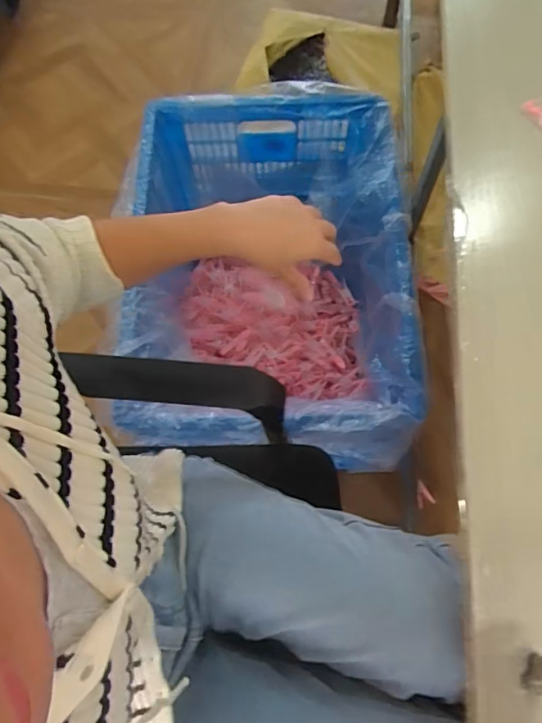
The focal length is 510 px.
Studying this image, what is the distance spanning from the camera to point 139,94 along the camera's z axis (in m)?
1.76

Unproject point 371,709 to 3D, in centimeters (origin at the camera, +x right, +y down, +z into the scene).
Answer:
(8.1, 28.0, 41.0)

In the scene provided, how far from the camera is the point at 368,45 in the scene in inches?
57.13

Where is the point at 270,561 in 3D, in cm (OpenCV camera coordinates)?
(0.0, 18.0, 45.9)

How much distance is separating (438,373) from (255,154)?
0.66 m

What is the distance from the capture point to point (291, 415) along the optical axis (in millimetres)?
767

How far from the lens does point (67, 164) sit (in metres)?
1.54

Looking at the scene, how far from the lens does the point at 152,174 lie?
3.303 feet

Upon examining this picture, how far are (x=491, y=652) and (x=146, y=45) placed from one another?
1846 mm

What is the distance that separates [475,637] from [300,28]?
4.933 feet

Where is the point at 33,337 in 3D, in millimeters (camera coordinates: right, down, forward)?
(-130, -13, 280)

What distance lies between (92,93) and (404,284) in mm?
1274

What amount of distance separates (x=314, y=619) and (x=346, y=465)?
17.58 inches

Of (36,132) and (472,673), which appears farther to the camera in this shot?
(36,132)

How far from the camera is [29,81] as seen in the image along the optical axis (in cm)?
159.0

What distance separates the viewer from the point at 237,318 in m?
1.12

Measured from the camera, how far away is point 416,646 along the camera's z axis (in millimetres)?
384

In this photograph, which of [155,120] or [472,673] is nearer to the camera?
[472,673]

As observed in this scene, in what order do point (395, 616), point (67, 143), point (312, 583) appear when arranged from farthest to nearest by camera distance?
point (67, 143) > point (312, 583) > point (395, 616)

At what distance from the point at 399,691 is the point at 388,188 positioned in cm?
76.7

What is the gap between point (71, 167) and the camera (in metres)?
1.53

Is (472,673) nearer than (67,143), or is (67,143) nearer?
(472,673)

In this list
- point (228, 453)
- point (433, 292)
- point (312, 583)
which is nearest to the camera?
point (312, 583)
